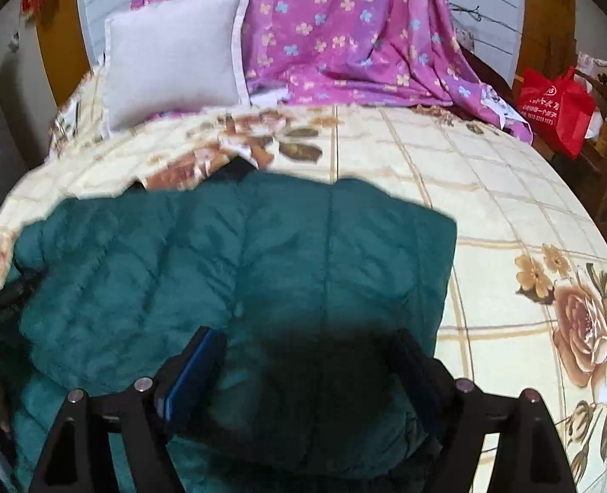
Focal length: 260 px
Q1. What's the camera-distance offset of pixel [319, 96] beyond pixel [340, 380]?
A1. 0.512 m

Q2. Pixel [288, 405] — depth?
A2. 0.089 m

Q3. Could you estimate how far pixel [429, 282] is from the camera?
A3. 0.132 m

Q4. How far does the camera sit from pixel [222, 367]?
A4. 0.098 m

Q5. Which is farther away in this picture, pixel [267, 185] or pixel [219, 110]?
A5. Pixel [219, 110]

